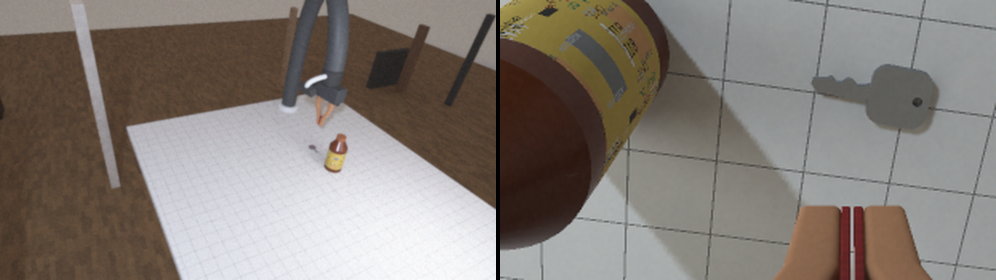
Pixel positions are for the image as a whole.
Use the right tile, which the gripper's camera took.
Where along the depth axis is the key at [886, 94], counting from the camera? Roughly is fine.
27cm

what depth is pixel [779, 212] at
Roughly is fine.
30cm

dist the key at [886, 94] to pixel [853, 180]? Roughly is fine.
4cm

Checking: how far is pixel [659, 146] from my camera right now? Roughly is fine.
29cm

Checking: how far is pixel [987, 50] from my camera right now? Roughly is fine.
26cm

